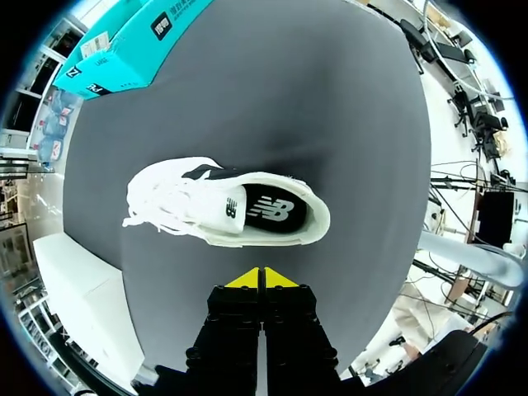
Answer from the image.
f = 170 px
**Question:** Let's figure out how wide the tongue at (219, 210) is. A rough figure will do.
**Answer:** Close to 4 centimetres.

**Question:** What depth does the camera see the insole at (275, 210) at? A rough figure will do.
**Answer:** Looks like 23 centimetres.

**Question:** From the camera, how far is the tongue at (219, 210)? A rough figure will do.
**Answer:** 19 centimetres, roughly.

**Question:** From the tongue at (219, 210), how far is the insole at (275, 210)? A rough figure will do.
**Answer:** ~8 centimetres

